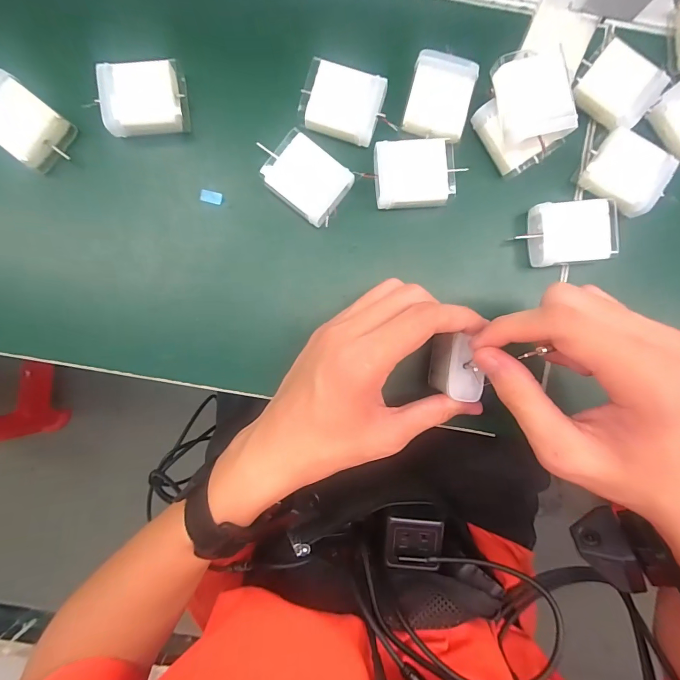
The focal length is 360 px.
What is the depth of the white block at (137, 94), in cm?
24.1
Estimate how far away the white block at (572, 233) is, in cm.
24.8
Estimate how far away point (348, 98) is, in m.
0.235
